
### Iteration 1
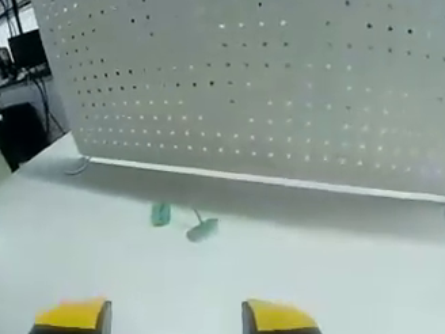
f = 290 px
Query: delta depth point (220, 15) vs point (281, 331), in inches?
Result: 9.2 inches

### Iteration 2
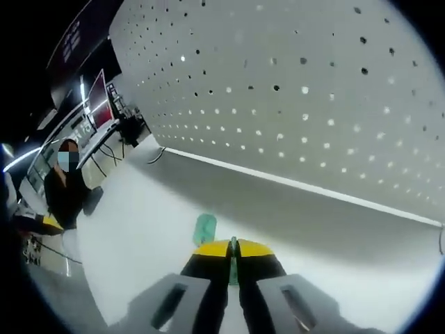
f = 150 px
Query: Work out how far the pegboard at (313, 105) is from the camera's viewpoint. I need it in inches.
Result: 4.0 inches
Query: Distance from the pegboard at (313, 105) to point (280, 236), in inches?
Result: 5.4 inches
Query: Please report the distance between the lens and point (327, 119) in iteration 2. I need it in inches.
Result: 4.1 inches
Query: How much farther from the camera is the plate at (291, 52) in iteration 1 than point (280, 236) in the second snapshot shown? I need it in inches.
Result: 6.8 inches
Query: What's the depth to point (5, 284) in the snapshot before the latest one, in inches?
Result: 11.2 inches
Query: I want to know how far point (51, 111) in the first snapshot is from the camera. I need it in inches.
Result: 89.1 inches
